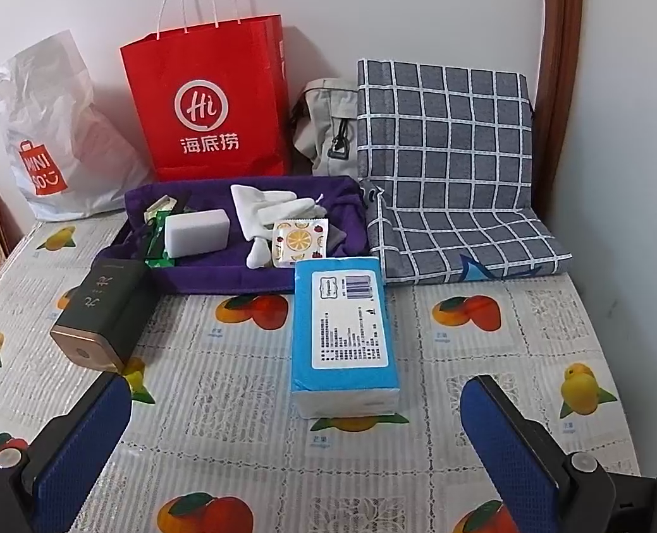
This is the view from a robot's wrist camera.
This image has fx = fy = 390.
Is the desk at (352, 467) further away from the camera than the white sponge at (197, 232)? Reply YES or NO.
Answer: NO
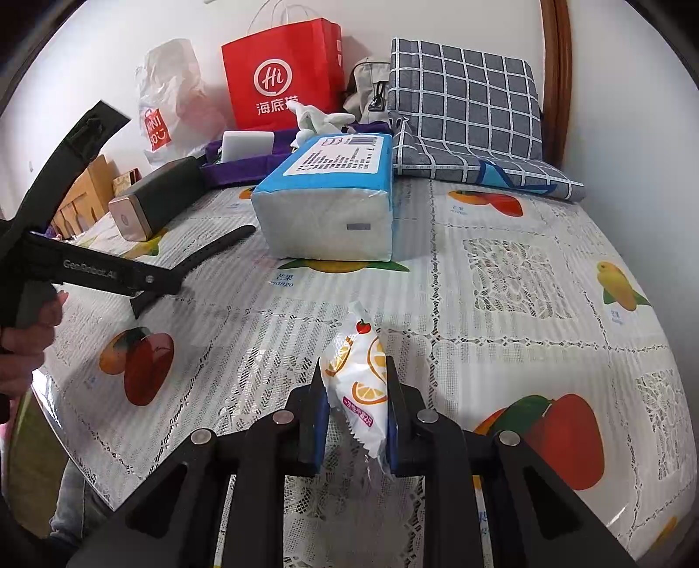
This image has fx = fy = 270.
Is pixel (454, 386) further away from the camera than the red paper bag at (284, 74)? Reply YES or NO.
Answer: NO
